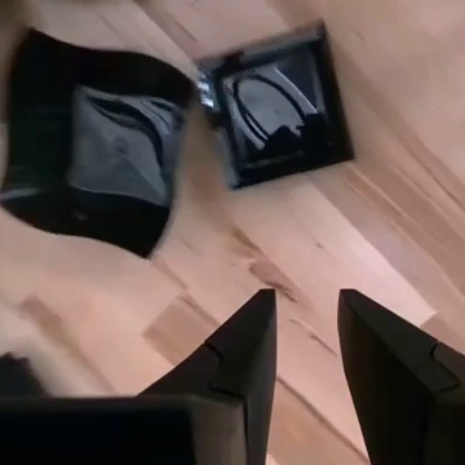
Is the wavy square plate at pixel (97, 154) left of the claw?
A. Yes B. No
A. Yes
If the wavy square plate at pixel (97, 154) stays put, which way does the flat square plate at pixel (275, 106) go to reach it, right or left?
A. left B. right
A. left
